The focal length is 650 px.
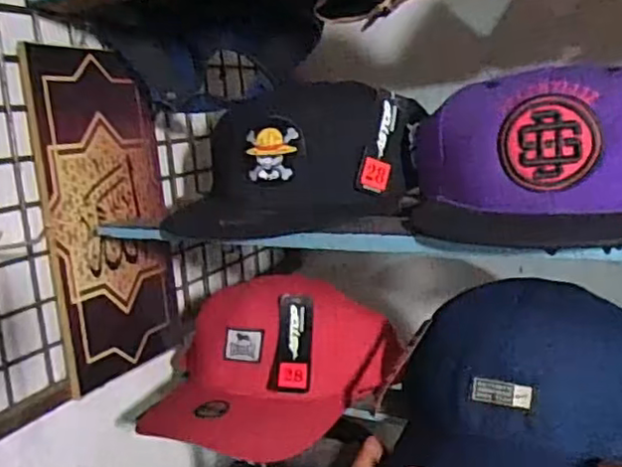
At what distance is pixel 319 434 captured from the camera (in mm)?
527

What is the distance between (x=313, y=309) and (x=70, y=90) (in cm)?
27.9

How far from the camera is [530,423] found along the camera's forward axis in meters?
0.409

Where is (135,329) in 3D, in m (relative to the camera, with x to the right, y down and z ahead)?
(-0.169, 0.092, 0.628)

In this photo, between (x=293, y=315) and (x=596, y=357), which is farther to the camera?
(x=293, y=315)

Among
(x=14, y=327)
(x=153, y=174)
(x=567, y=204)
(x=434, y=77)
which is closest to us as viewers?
(x=567, y=204)

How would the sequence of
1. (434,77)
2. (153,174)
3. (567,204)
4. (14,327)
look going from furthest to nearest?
(434,77), (153,174), (14,327), (567,204)

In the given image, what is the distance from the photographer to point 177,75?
61.4 cm

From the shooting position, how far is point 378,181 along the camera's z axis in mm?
519

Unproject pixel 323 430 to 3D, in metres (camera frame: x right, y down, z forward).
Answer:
(0.010, 0.160, 0.529)

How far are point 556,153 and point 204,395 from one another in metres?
0.336

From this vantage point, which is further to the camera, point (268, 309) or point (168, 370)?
point (168, 370)

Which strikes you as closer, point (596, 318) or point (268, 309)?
point (596, 318)

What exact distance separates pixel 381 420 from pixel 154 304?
25.9 centimetres

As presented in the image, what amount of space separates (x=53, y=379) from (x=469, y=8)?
59.3 cm

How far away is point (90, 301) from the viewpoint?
574 mm

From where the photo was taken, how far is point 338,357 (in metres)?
0.555

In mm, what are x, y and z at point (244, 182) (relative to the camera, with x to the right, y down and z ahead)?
(-54, -42, 534)

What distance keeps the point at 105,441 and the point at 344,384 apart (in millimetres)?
251

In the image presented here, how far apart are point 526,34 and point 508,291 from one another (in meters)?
0.399

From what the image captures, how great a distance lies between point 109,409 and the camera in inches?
24.99

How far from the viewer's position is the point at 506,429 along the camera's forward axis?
41.4cm

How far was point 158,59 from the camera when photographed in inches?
23.77
